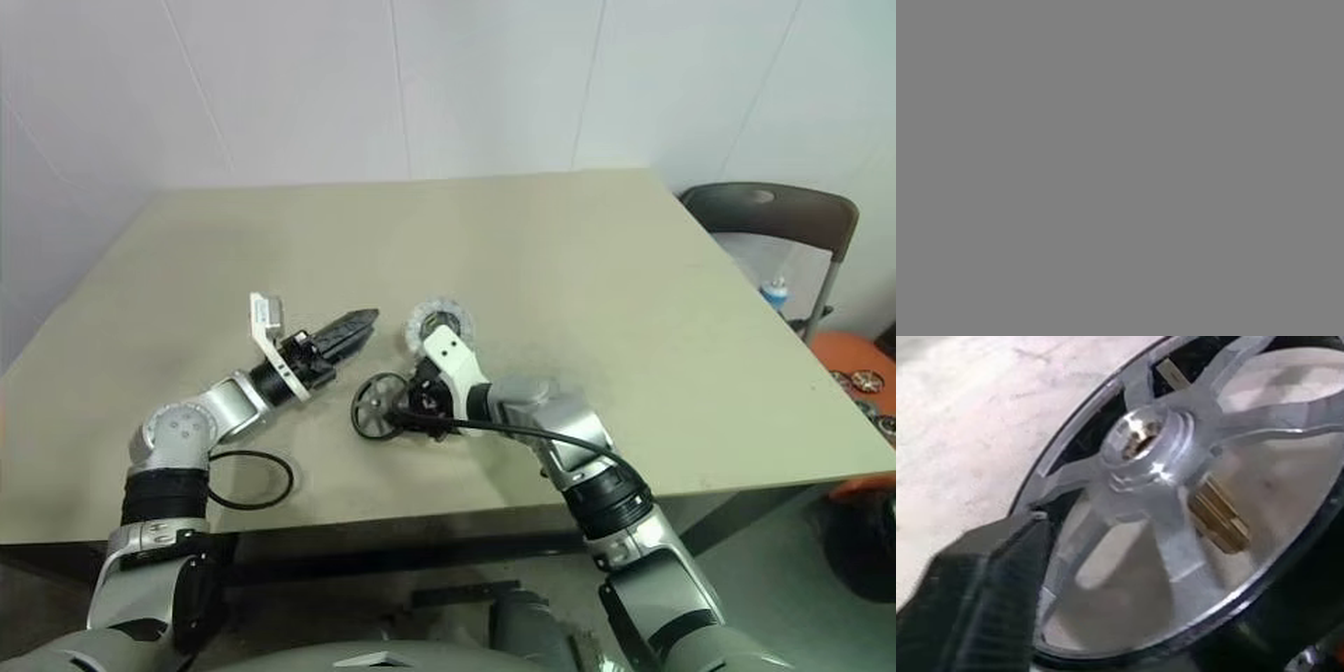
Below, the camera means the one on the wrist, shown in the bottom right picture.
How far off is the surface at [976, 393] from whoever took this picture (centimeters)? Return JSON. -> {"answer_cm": 22.0}
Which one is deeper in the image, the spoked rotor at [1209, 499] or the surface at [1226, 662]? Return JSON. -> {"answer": "spoked rotor at [1209, 499]"}
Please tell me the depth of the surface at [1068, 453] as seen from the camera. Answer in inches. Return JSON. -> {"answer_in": 5.9}
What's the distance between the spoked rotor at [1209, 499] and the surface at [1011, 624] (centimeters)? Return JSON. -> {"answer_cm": 5.4}
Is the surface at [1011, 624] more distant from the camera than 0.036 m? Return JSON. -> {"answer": true}
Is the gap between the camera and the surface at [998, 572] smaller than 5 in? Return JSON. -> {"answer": true}
